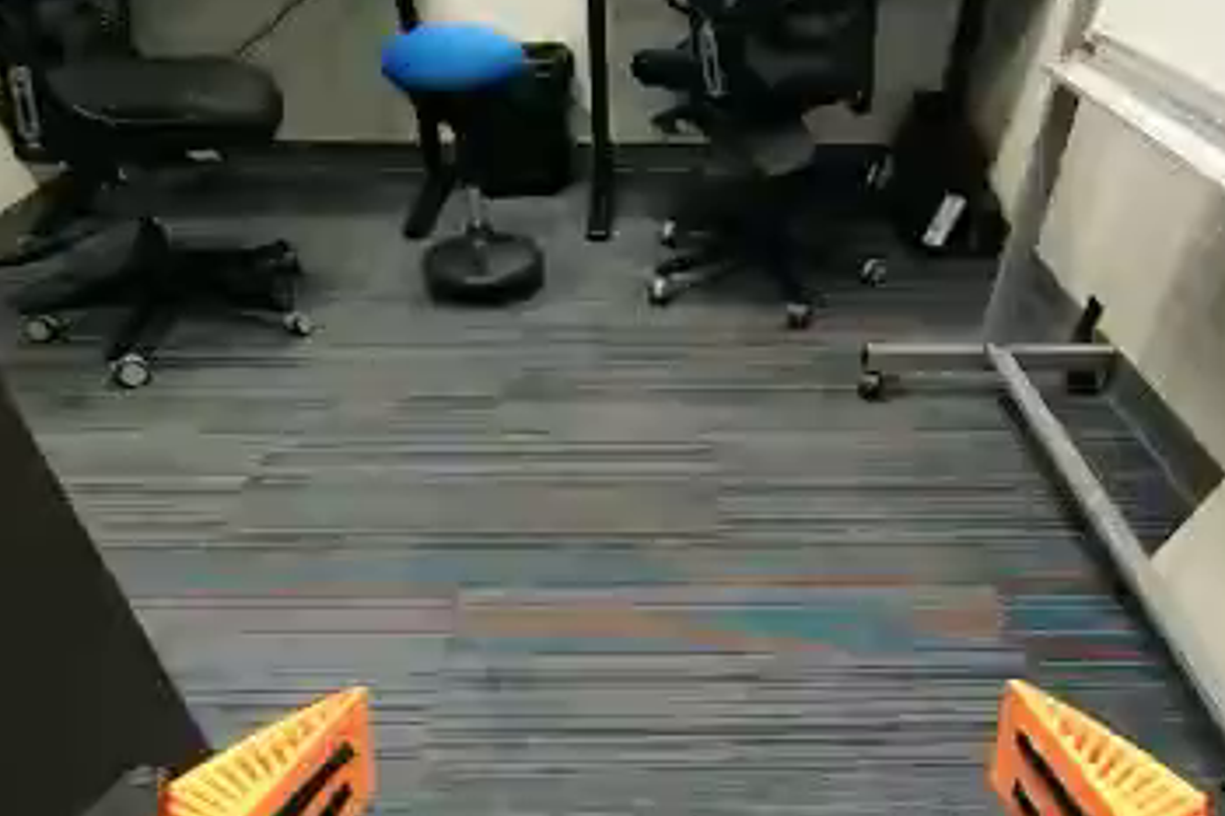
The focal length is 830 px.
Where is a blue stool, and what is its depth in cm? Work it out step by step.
Position in the image: (460, 71)
Edge pixels: (451, 27), (475, 302)
Span in the image = √((475 - 451)² + (302 - 27)²) = 276 px
Actual span ≈ 62.6 cm
Distance from the camera = focal length · actual span / span in the image = 830 · 62.6 / 276 = 188.3 cm
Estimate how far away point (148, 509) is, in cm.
156.4
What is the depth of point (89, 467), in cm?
165.9
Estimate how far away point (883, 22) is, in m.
2.608
